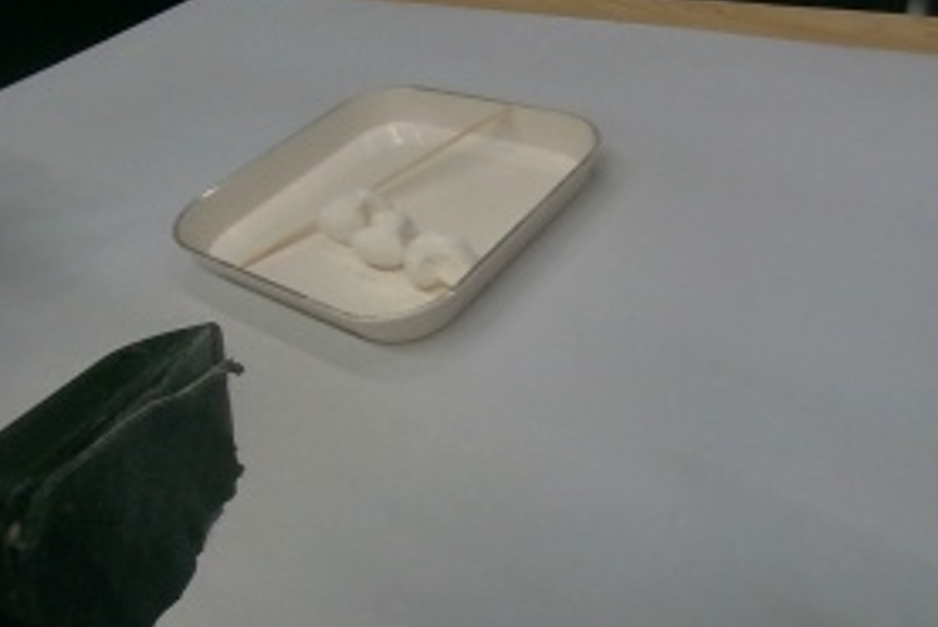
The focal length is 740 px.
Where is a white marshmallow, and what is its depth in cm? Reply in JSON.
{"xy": [441, 255], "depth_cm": 27.8}
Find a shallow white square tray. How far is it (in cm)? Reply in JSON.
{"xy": [472, 160], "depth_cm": 35.4}
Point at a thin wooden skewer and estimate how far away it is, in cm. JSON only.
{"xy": [282, 245], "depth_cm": 32.3}
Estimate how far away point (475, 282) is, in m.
0.266
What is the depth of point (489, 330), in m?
0.265
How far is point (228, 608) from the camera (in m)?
0.199
